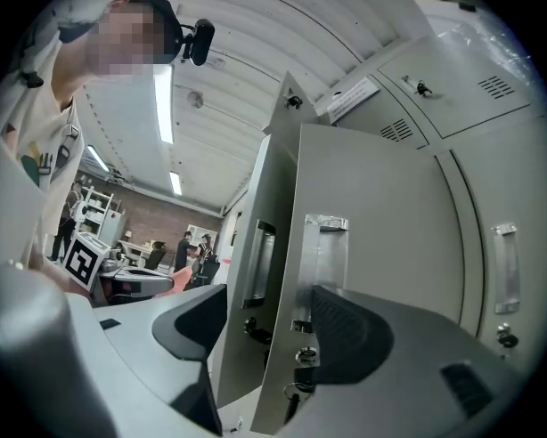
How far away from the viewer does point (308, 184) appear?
0.123 m

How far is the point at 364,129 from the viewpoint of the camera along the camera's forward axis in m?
0.295

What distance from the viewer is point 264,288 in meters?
0.161

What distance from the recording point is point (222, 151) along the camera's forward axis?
218.8 centimetres

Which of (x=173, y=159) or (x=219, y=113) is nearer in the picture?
(x=219, y=113)

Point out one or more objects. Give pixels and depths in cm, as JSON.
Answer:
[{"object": "chrome handle", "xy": [329, 255], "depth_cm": 10.5}]

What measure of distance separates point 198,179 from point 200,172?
374 millimetres

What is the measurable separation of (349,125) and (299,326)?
1.674 ft

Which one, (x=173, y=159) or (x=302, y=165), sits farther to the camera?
(x=173, y=159)

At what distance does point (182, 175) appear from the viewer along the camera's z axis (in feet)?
9.904

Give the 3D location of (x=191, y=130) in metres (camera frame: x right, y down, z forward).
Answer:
(-1.313, -1.437, 1.727)

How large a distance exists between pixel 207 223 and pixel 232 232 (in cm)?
121.9

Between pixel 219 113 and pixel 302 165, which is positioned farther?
pixel 219 113

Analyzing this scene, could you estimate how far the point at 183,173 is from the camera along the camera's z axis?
2.894 meters

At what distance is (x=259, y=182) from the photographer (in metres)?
0.169

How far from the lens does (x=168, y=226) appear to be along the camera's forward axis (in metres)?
3.838

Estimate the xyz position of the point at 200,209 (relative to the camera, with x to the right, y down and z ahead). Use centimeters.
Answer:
(-255.8, -33.7, 438.2)
